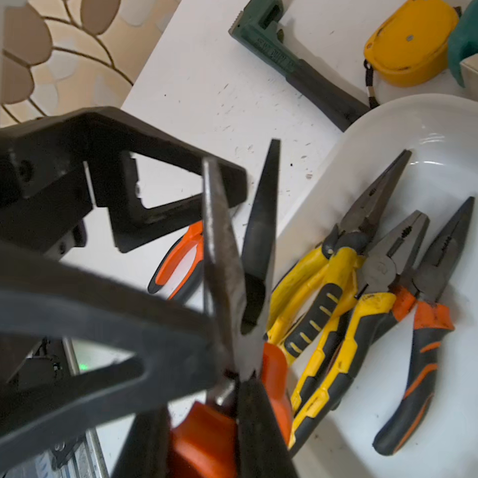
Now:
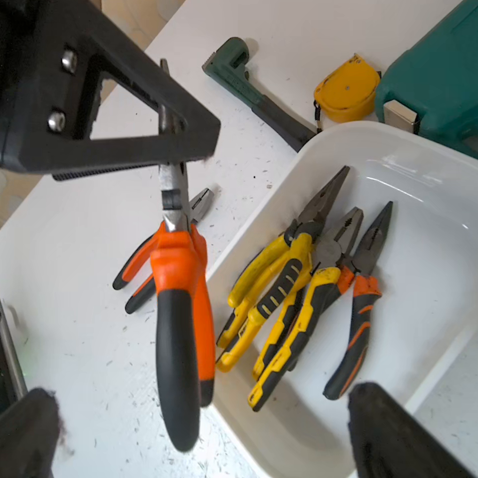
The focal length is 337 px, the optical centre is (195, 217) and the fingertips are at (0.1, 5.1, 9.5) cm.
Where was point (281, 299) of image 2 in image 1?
[323, 323]
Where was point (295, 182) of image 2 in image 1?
[338, 176]
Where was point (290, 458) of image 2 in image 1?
out of view
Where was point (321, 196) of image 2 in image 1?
[370, 194]
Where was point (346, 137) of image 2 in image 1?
[406, 115]
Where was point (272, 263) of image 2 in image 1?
[309, 279]
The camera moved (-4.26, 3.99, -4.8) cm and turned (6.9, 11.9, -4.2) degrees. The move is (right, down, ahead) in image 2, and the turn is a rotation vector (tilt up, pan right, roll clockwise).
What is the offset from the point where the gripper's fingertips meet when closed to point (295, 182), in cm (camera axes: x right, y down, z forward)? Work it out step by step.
In image 1: (338, 176)
Lens distortion: small
Corrected for the turn = (338, 176) rotated by (-6.9, -11.9, 4.2) degrees = (261, 226)
Disparity in y = 226 − 182 = 44 px
Pixels from centre = 226 − 217 = 9 px
Depth = (focal length × move down − pixels from centre × move ahead) / disparity = (337 × 3.99 − 9 × (-4.8)) / 44 = (1344.63 − (-43.2)) / 44 = 1387.83 / 44 = 31.5 cm
Right of the camera ≈ 9.4 cm
Down from the camera ≈ -3.0 cm
Offset = (right, down, depth) − fingertips = (9.4, -3.0, 31.5) − (0.1, 5.1, 9.5) = (9.3, -8.1, 22.0) cm
Between the fingers? no
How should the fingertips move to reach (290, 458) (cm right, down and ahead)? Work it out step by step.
In image 1: out of view, so can't triangulate
Depth by eye ≈ 25.6 cm
Right of the camera ≈ 7.3 cm
Down from the camera ≈ 17.1 cm
Offset = (right, down, depth) − fingertips = (7.3, 17.1, 25.6) − (0.1, 5.1, 9.5) = (7.2, 12.0, 16.1) cm
Between the fingers? no
